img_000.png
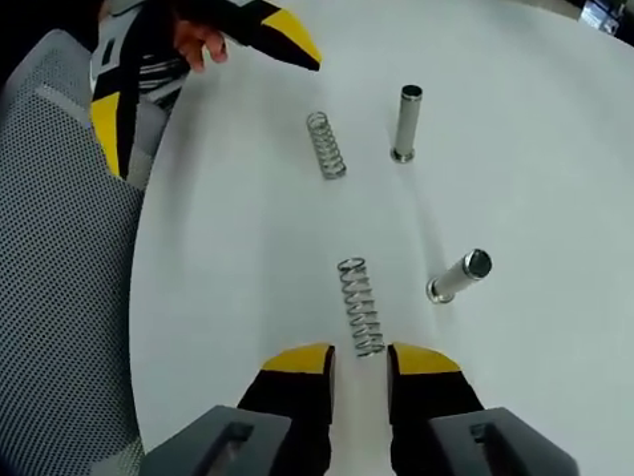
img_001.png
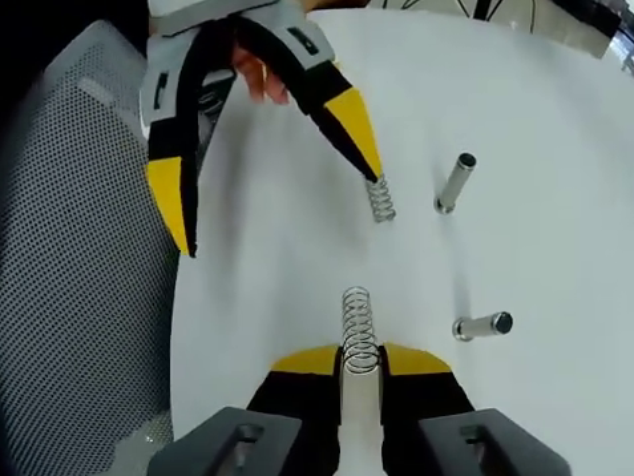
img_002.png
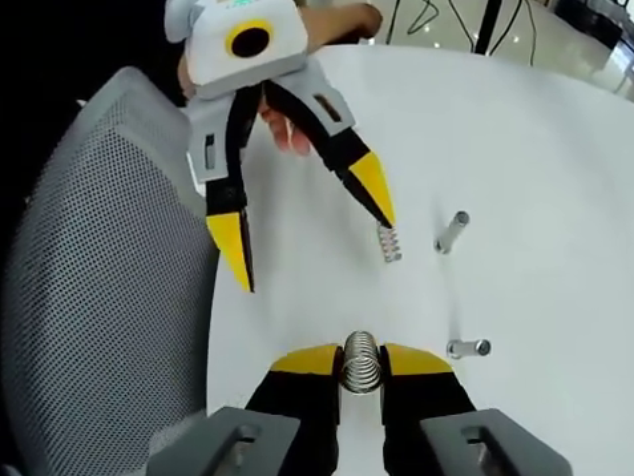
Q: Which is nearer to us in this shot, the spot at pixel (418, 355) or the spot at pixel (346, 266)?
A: The spot at pixel (418, 355) is nearer.
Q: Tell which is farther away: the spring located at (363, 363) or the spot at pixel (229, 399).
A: That's the spot at pixel (229, 399).
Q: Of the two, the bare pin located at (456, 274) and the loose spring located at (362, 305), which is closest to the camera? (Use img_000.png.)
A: the bare pin
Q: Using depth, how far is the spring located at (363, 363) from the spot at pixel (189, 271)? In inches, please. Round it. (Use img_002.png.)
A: approx 8 in
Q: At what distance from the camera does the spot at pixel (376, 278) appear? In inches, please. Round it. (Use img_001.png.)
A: It's about 7 in away.
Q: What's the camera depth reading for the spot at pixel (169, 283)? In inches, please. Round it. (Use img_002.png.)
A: 9 in.
